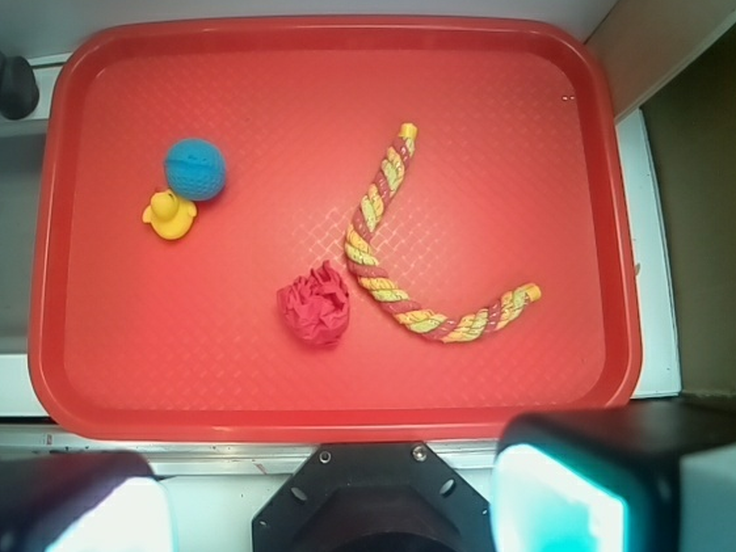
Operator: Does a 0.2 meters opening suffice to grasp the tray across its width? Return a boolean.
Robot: False
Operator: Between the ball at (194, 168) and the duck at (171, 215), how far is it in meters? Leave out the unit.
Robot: 0.035
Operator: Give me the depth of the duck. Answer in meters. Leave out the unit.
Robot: 0.277
